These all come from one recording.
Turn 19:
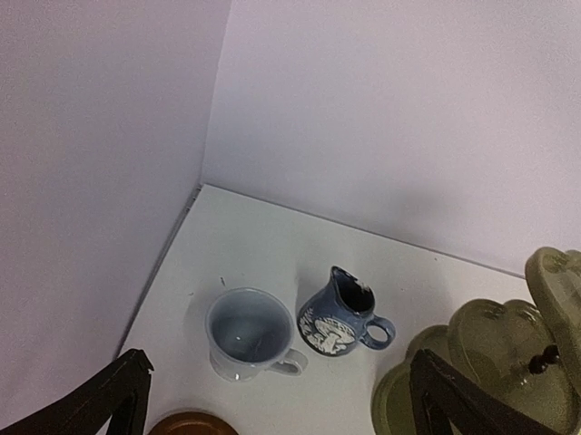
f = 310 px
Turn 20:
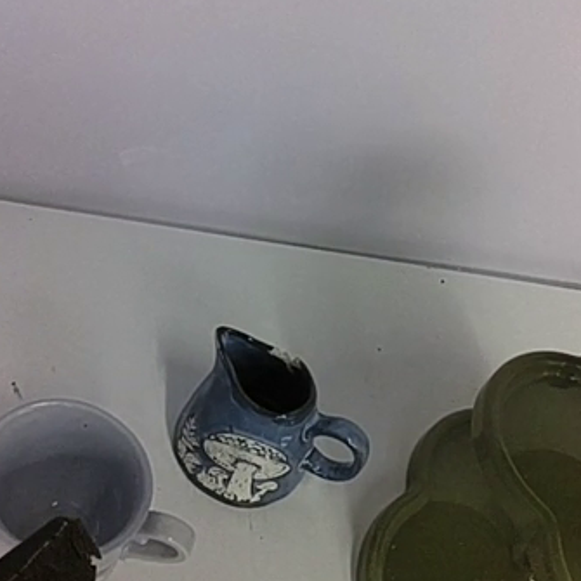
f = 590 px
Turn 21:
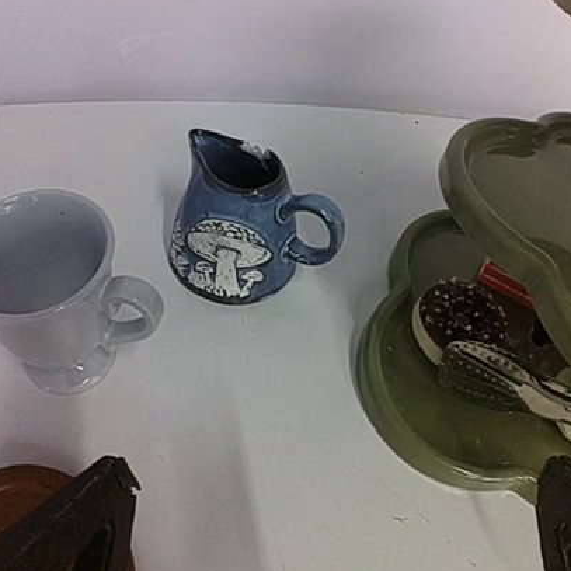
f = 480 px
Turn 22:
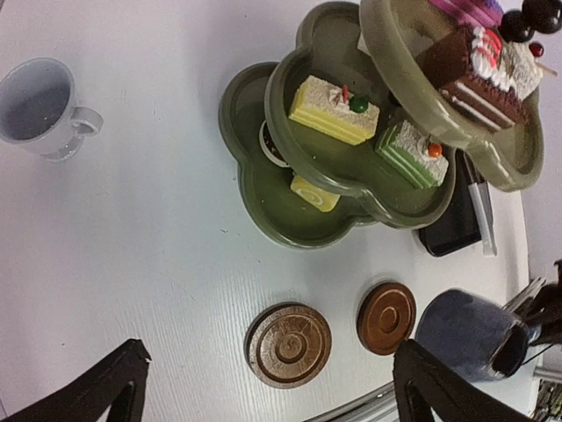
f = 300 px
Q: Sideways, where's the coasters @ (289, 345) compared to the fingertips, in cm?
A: 2.0 cm to the right
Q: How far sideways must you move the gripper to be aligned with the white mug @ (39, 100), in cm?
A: 23.5 cm to the left
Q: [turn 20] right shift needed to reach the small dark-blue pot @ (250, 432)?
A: No
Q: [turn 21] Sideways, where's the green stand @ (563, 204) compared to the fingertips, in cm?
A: 13.3 cm to the right
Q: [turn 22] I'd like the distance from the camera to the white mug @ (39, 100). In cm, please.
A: 22.6 cm
